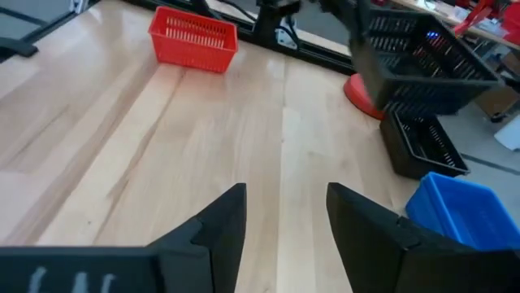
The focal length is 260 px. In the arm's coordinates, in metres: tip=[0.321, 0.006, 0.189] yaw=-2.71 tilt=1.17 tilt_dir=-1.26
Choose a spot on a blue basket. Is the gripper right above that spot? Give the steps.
Blue basket: pixel (453, 206)
Spot straight below the gripper: below the image
Offset right in the image ≈ 0.347 m
Offset up in the image ≈ 0.161 m
Image right, in the arm's axes = (cos(yaw), sin(yaw)) = (cos(-2.71), sin(-2.71)) = (-0.908, -0.418)
Image up, in the arm's axes = (-sin(yaw), cos(yaw)) = (0.418, -0.908)
Move = offset right × image right + offset up × image up = 0.347 × (-0.908, -0.418) + 0.161 × (0.418, -0.908) = (-0.248, -0.291) m
Goal = tip + move = (0.321, 0.006) + (-0.248, -0.291) = (0.073, -0.285) m
Length of the move = √((-0.248)² + (-0.291)²) = 0.382 m
Lined up (within 0.02 m)? 0.382 ≥ 0.02, so no
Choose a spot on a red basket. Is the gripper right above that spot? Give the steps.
Red basket: pixel (199, 45)
Spot straight below the gripper: below the image
Offset right in the image ≈ -0.085 m
Offset up in the image ≈ 0.376 m
Image right, in the arm's axes = (cos(yaw), sin(yaw)) = (cos(-2.71), sin(-2.71)) = (-0.908, -0.418)
Image up, in the arm's axes = (-sin(yaw), cos(yaw)) = (0.418, -0.908)
Move = offset right × image right + offset up × image up = -0.085 × (-0.908, -0.418) + 0.376 × (0.418, -0.908) = (0.234, -0.306) m
Goal = tip + move = (0.321, 0.006) + (0.234, -0.306) = (0.555, -0.300) m
Length of the move = √(0.234² + (-0.306)²) = 0.385 m
Lined up (within 0.02 m)? 0.385 ≥ 0.02, so no
